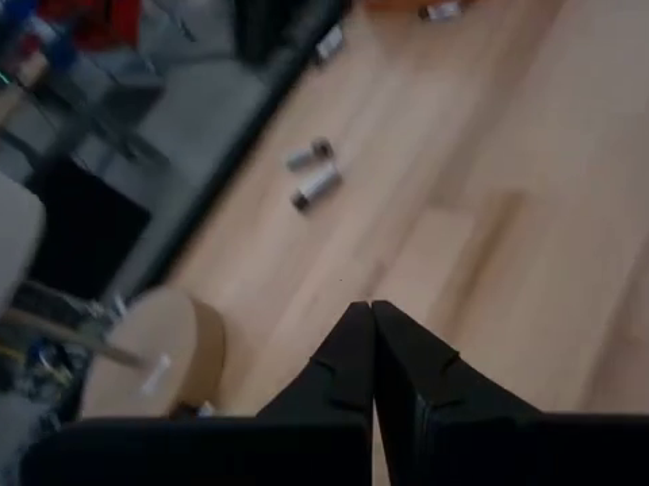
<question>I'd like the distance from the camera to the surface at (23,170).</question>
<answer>Around 256.1 centimeters</answer>
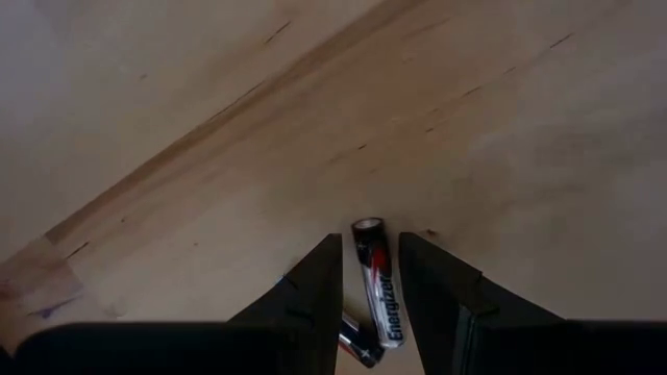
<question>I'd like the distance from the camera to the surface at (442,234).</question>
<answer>Around 10.5 centimeters</answer>
